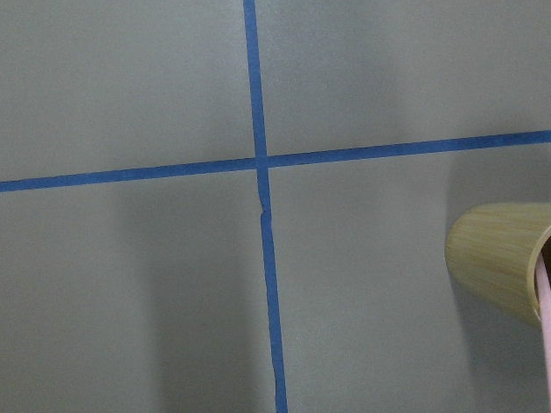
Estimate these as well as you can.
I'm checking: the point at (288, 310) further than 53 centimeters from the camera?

no

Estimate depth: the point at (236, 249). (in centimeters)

roughly 35.4 centimeters

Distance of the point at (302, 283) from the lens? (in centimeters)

roughly 35.1 centimeters

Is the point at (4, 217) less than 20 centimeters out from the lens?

no

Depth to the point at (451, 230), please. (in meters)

roughly 0.339 meters

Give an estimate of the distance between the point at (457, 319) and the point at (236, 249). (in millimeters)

roughly 198 millimeters

